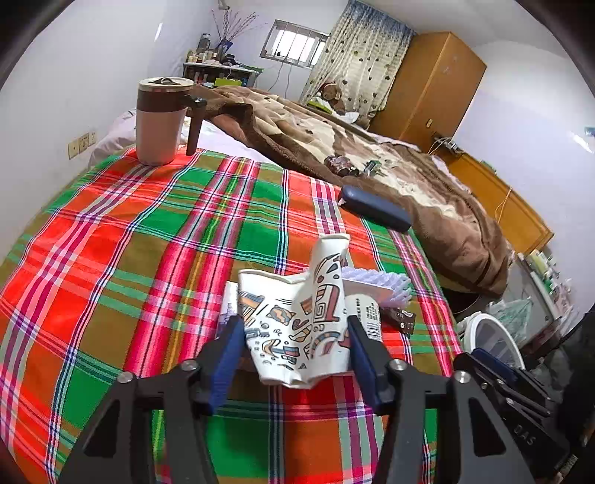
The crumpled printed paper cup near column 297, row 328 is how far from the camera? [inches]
It's about 4.9 in away.
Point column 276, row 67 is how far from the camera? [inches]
It's about 71.3 in away.
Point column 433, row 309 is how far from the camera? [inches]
It's about 10.1 in away.
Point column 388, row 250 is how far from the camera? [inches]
It's about 12.5 in away.
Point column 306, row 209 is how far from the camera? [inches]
It's about 12.5 in away.
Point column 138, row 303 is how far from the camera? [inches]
It's about 5.7 in away.
